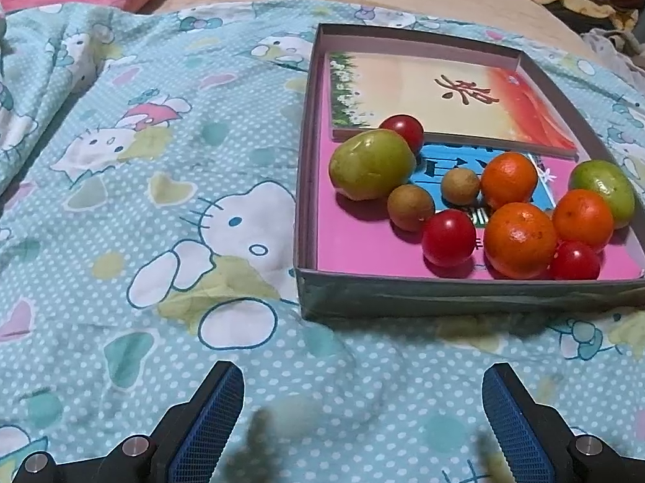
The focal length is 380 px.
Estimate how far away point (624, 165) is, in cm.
28.6
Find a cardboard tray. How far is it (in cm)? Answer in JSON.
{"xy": [341, 293], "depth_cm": 16.4}
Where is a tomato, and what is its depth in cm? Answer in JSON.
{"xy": [448, 232], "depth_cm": 18.1}
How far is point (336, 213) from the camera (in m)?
0.211
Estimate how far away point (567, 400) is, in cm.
17.4
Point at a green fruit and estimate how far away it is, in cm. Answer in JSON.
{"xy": [372, 162], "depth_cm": 19.3}
